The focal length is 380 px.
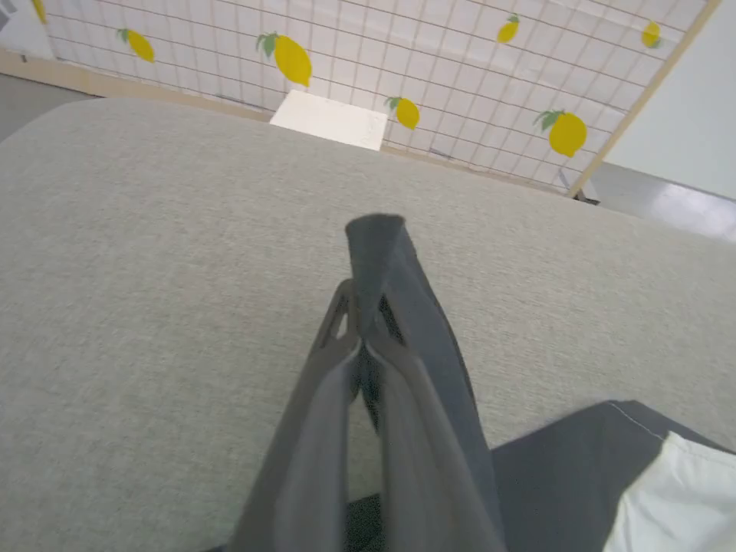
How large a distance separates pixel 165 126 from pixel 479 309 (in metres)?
0.28

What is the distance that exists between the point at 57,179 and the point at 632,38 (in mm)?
812

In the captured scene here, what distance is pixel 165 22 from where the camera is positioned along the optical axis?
0.69 metres

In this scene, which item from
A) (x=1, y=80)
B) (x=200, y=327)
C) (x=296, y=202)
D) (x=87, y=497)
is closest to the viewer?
(x=87, y=497)

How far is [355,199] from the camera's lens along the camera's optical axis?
11.16 inches

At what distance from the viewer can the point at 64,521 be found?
14.0 cm

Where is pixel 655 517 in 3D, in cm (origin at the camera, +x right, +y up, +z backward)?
(13.4, -11.2, -17.9)

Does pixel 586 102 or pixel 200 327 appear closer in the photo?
pixel 200 327

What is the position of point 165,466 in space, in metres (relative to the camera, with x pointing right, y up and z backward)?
(-0.087, -0.082, -0.158)

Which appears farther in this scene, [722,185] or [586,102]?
[722,185]

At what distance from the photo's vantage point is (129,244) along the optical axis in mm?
221

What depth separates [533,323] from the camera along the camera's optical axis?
240 millimetres

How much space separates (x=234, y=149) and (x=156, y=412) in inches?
8.18

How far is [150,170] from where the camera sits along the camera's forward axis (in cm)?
26.4

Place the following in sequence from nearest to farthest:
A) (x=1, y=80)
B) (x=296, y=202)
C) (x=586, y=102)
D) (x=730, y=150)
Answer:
(x=296, y=202), (x=586, y=102), (x=1, y=80), (x=730, y=150)

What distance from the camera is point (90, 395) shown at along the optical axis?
0.549 ft

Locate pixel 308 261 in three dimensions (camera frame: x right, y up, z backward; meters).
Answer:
(-0.037, 0.010, -0.237)

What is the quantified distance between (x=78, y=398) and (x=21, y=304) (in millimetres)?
69

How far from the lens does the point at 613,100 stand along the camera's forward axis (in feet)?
2.26

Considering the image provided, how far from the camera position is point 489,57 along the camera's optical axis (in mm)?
666

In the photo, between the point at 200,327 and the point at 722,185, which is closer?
the point at 200,327

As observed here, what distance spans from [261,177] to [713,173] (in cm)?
118.6

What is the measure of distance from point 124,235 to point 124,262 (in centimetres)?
2.2
